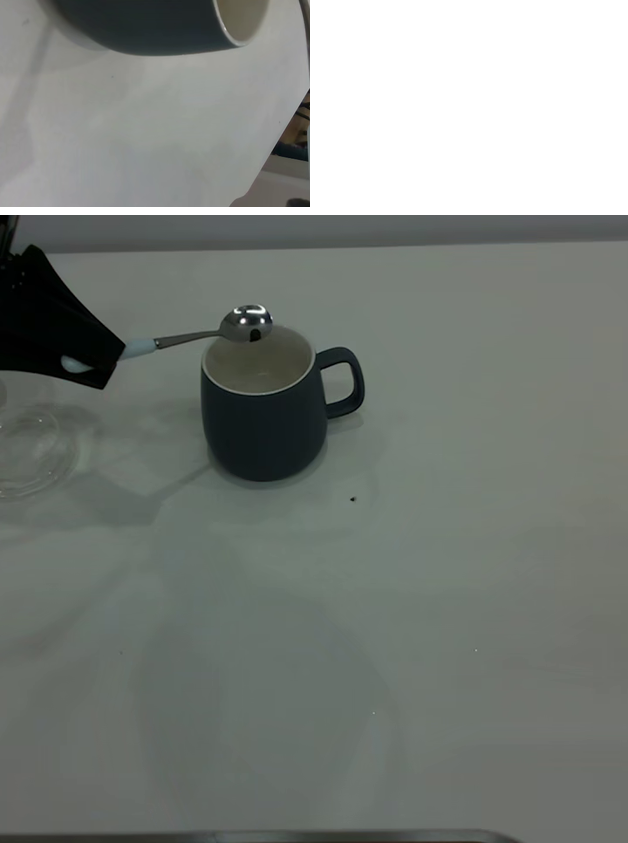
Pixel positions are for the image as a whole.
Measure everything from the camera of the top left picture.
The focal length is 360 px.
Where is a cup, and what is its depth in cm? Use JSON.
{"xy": [147, 24], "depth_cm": 16.2}
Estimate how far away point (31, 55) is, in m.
0.182
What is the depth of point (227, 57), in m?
0.382
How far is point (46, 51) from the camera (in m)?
0.189
